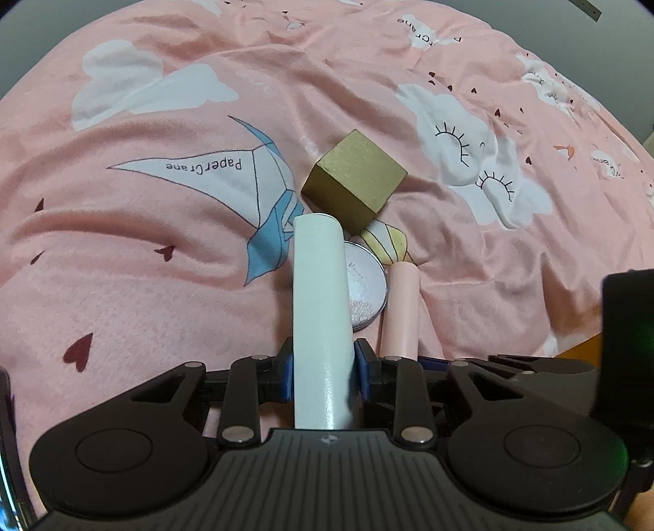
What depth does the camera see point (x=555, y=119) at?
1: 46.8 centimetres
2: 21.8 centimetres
1: 46.8 centimetres
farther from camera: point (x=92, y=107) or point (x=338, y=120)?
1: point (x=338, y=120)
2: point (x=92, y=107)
1: point (x=338, y=120)
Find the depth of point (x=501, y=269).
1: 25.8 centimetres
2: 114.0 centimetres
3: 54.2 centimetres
1: 25.8 centimetres
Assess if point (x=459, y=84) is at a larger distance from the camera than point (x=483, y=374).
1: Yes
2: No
1: Yes
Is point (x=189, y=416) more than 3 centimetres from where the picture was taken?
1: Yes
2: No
1: Yes
